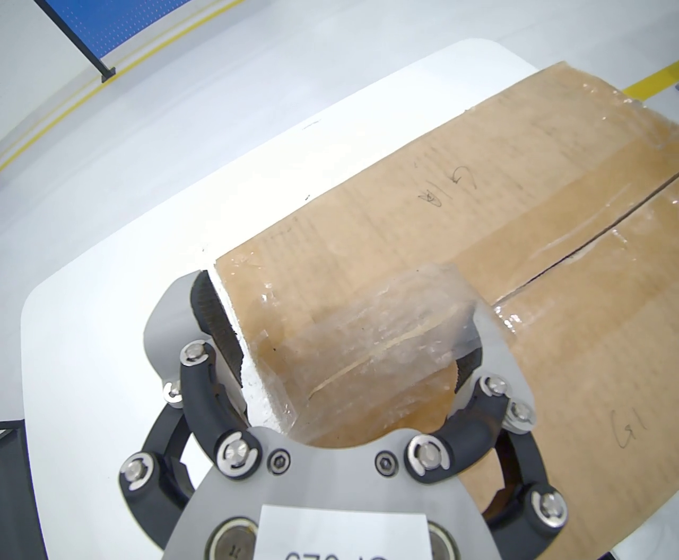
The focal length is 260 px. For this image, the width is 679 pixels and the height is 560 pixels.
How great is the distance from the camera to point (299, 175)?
39.6 cm

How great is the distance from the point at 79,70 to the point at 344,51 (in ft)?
6.775

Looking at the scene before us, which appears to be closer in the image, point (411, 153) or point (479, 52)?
point (411, 153)

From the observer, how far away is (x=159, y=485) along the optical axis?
0.203 ft

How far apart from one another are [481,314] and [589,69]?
1.802m

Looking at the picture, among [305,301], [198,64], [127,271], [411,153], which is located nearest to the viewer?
[305,301]

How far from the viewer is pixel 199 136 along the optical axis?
1.391 m

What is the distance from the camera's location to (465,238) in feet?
0.476

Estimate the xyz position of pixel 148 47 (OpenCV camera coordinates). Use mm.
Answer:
(-1437, -1888, 1839)

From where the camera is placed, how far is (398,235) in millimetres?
152

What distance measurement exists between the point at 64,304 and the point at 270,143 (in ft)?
1.459

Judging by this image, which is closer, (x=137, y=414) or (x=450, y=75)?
(x=137, y=414)

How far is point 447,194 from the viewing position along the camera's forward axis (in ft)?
0.511

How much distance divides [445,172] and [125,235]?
1.650 feet

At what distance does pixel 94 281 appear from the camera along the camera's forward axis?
40.7 centimetres

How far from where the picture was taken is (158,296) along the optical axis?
37.4 centimetres

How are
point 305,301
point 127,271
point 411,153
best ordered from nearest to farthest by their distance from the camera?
point 305,301 → point 411,153 → point 127,271

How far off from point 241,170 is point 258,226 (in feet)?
0.392

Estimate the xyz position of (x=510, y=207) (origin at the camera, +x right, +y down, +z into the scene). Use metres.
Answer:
(0.108, -0.046, 0.147)

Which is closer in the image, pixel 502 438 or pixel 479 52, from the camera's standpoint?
pixel 502 438

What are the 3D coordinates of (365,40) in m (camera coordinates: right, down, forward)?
(0.210, -1.406, 1.387)

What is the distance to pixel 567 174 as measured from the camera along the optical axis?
0.486 ft

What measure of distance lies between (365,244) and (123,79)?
2746 mm
